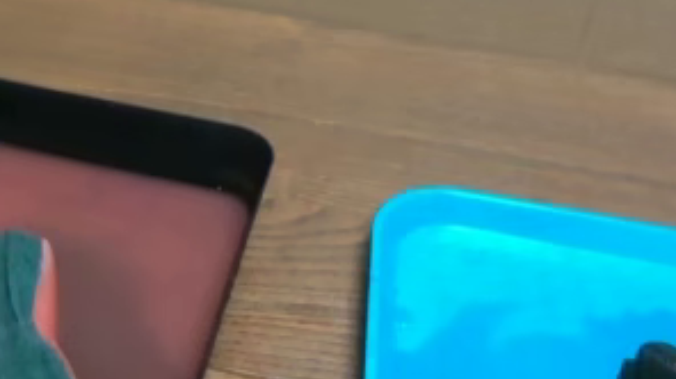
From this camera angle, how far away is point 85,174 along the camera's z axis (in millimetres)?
383

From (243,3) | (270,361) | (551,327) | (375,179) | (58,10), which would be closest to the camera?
(270,361)

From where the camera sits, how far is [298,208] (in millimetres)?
398

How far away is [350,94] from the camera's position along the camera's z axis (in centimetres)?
51.2

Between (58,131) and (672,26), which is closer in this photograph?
(58,131)

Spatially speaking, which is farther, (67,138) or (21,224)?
(67,138)

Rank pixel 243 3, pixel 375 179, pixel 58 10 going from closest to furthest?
pixel 375 179, pixel 58 10, pixel 243 3

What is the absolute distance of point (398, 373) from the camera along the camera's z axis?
0.319m

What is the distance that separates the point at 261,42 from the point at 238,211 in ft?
0.713

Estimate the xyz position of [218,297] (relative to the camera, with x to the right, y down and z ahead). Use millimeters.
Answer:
(-54, 47, 330)

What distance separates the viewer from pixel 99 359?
29.3 centimetres

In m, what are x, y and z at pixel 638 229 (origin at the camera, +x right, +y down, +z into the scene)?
(0.155, 0.019, 0.407)

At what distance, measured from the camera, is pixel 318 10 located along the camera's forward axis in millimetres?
610

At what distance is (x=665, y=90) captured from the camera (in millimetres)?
602

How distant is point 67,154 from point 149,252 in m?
0.086

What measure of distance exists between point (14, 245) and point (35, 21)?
0.967ft

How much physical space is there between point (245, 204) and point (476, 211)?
12.1cm

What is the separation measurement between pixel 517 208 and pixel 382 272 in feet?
0.289

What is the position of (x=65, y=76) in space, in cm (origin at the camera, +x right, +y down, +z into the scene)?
(-18.0, -7.4, 47.0)

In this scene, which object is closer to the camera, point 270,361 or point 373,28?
point 270,361

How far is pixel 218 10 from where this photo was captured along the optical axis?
596mm

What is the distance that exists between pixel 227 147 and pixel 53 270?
10.9 centimetres

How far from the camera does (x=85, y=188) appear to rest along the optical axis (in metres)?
0.375
